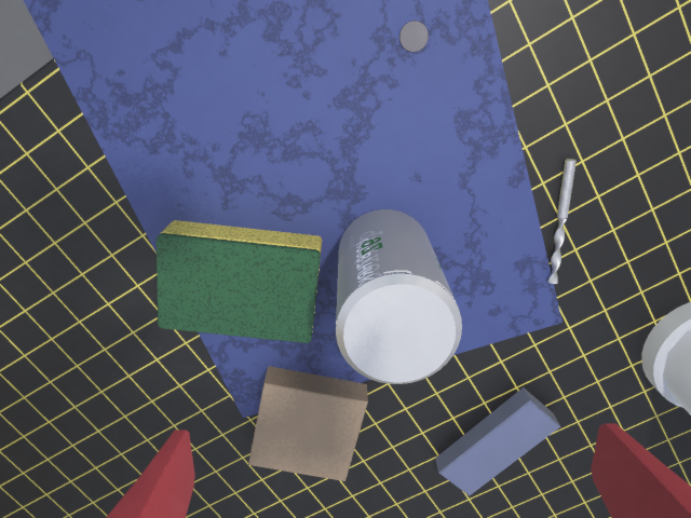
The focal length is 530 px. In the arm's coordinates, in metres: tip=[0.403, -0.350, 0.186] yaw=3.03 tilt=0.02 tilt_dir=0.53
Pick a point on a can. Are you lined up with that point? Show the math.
Can: pixel (393, 300)
Going straight down, the gripper lands at: (360, 163)
Error right in the image ≈ 0.014 m
Error up in the image ≈ -0.044 m
Image right, in the arm's axes = (cos(yaw), sin(yaw)) = (cos(3.03), sin(3.03)) = (-0.994, 0.111)
Image up, in the arm's axes = (-sin(yaw), cos(yaw)) = (-0.111, -0.994)
Move = error right * image right + error up * image up = 0.014 * (-0.994, 0.111) + (-0.044) * (-0.111, -0.994) = (-0.009, 0.045) m
New position = tip + move = (0.403, -0.350) + (-0.009, 0.045) = (0.394, -0.305) m
Distance to move = sqrt((-0.009)^2 + 0.045^2) = 0.046 m
Lined up (within 0.02 m)? 0.046 >= 0.02, so no
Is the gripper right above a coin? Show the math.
Coin: pixel (414, 36)
Going straight down, the gripper lands at: (360, 163)
Error right in the image ≈ 0.034 m
Error up in the image ≈ 0.080 m
Image right, in the arm's axes = (cos(yaw), sin(yaw)) = (cos(3.03), sin(3.03)) = (-0.994, 0.111)
Image up, in the arm's axes = (-sin(yaw), cos(yaw)) = (-0.111, -0.994)
Move = error right * image right + error up * image up = 0.034 * (-0.994, 0.111) + 0.080 * (-0.111, -0.994) = (-0.043, -0.076) m
New position = tip + move = (0.403, -0.350) + (-0.043, -0.076) = (0.360, -0.426) m
Distance to move = sqrt((-0.043)^2 + (-0.076)^2) = 0.087 m
Lined up (within 0.02 m)? 0.087 >= 0.02, so no
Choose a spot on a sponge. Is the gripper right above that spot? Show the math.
Sponge: pixel (236, 281)
Going straight down, the gripper lands at: (360, 163)
Error right in the image ≈ -0.084 m
Error up in the image ≈ -0.072 m
Image right, in the arm's axes = (cos(yaw), sin(yaw)) = (cos(3.03), sin(3.03)) = (-0.994, 0.111)
Image up, in the arm's axes = (-sin(yaw), cos(yaw)) = (-0.111, -0.994)
Move = error right * image right + error up * image up = -0.084 * (-0.994, 0.111) + (-0.072) * (-0.111, -0.994) = (0.091, 0.062) m
New position = tip + move = (0.403, -0.350) + (0.091, 0.062) = (0.494, -0.288) m
Distance to move = sqrt(0.091^2 + 0.062^2) = 0.110 m
Lined up (within 0.02 m)? 0.110 >= 0.02, so no
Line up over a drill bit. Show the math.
Drill bit: pixel (563, 216)
Going straight down, the gripper lands at: (360, 163)
Error right in the image ≈ 0.142 m
Error up in the image ≈ -0.036 m
Image right, in the arm's axes = (cos(yaw), sin(yaw)) = (cos(3.03), sin(3.03)) = (-0.994, 0.111)
Image up, in the arm's axes = (-sin(yaw), cos(yaw)) = (-0.111, -0.994)
Move = error right * image right + error up * image up = 0.142 * (-0.994, 0.111) + (-0.036) * (-0.111, -0.994) = (-0.137, 0.052) m
New position = tip + move = (0.403, -0.350) + (-0.137, 0.052) = (0.266, -0.298) m
Distance to move = sqrt((-0.137)^2 + 0.052^2) = 0.147 m
Lined up before the move (within 0.02 m)? 0.147 >= 0.02, so no
